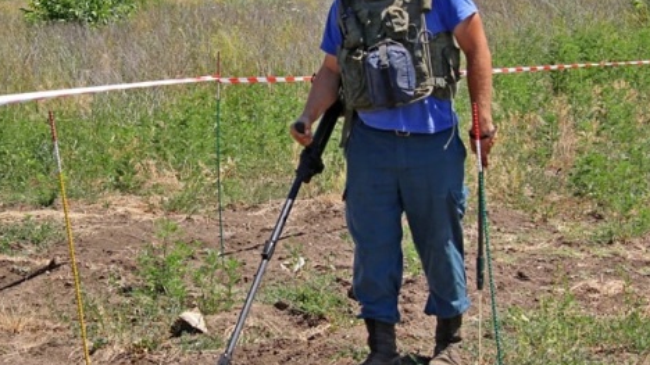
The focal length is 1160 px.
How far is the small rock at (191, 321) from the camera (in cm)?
594.9
